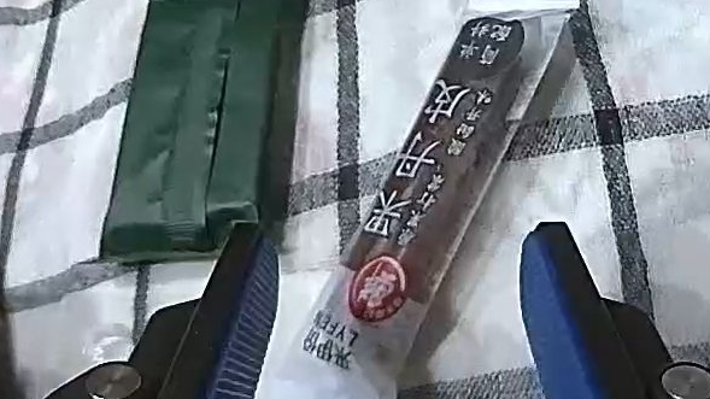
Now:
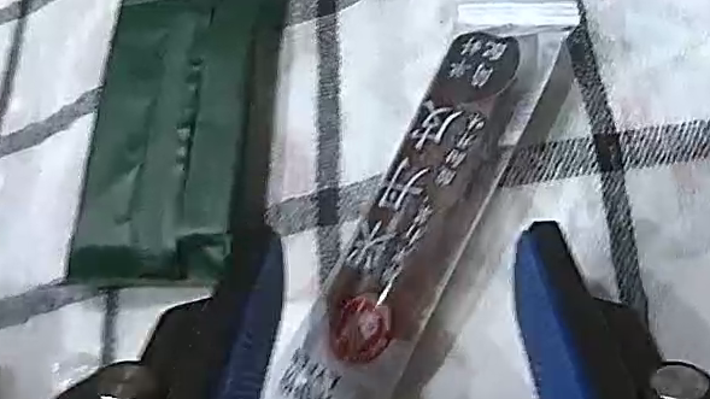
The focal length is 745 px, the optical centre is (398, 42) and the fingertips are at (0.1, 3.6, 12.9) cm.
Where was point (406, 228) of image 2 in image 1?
[420, 195]
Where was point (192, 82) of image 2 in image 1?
[220, 69]
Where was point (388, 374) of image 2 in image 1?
[404, 334]
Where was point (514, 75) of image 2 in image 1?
[518, 54]
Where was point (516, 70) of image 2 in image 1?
[521, 50]
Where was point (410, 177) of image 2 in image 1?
[424, 149]
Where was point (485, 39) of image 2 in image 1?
[492, 22]
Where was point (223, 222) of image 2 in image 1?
[251, 196]
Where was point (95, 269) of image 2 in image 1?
[129, 246]
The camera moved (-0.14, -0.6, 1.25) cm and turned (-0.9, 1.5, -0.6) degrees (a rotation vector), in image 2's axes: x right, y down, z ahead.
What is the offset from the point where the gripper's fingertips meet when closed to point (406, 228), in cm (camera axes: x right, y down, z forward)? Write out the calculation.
Same point in image 1: (420, 195)
Lens distortion: small
With the camera's turn undone = (420, 195) rotated by (0.9, -1.5, 0.6) degrees = (399, 183)
Shift in y = 183 - 228 = -45 px
Pixels from centre = 183 - 42 = 141 px
Depth = (focal length * move down - pixels from centre * move ahead) / shift = (745 * (-0.6) - 141 * 1.25) / (-45) = (-447 - 176.25) / (-45) = -623.25 / (-45) = 13.8 cm
Right of the camera = (x - centre x) * depth / focal length = (406 - 398) * 13.8 / 745 = 0.1 cm
Down from the camera = (y - centre y) * depth / focal length = (228 - 42) * 13.8 / 745 = 3.4 cm
From the fingertips = (right, down, depth) - fingertips = (0.1, 3.4, 13.8) - (0.1, 3.6, 12.9) = (0.0, -0.2, 0.9) cm
Between the fingers? maybe
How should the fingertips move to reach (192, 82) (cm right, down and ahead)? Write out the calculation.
Same point in image 1: (220, 69)
Lens distortion: small
With the camera's turn undone = (220, 69) rotated by (0.9, -1.5, 0.6) degrees = (199, 55)
Shift in y = 55 - 82 = -27 px
Pixels from centre = 55 - 42 = 13 px
Depth = (focal length * move down - pixels from centre * move ahead) / shift = (745 * (-0.6) - 13 * 1.25) / (-27) = (-447 - 16.25) / (-27) = -463.25 / (-27) = 17.2 cm
Right of the camera: about -4.9 cm
Down from the camera: about 0.9 cm
From the fingertips = (right, down, depth) - fingertips = (-4.9, 0.9, 17.2) - (0.1, 3.6, 12.9) = (-5.0, -2.7, 4.3) cm
Between the fingers? no
